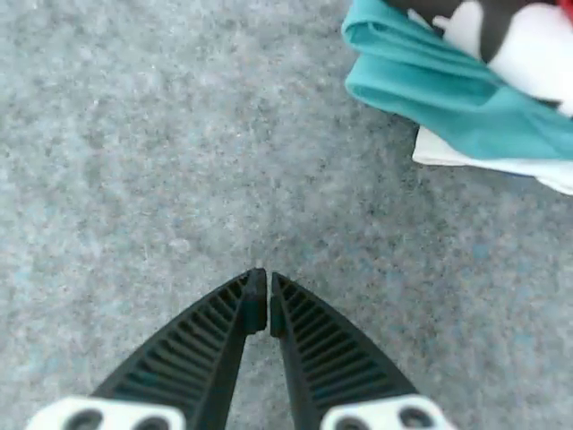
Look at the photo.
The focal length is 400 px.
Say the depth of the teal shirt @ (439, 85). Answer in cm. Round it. The camera is 10 cm from the teal shirt @ (439, 85).
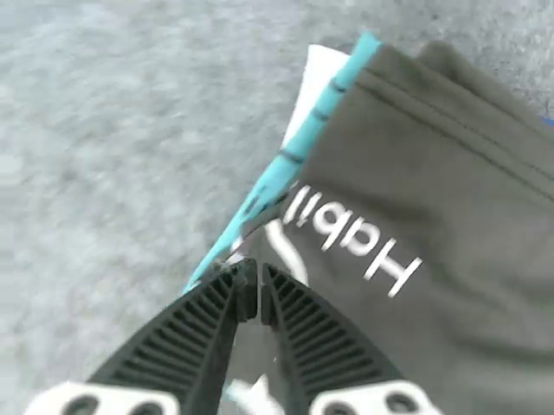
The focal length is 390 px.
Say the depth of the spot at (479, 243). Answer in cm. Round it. The camera is 17 cm from the spot at (479, 243).
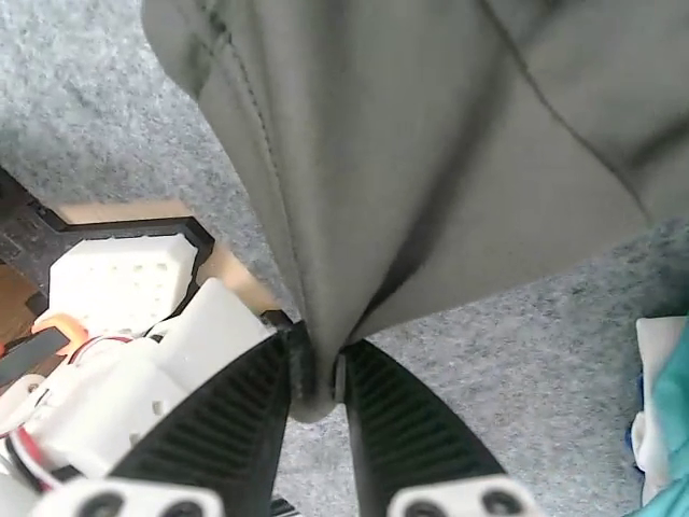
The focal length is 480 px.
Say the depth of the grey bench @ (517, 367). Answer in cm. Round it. The camera is 20 cm from the grey bench @ (517, 367).
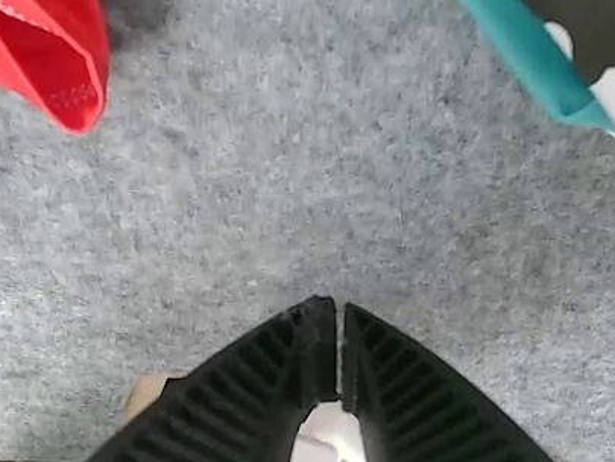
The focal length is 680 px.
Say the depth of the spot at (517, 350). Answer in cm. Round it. The camera is 22 cm from the spot at (517, 350).
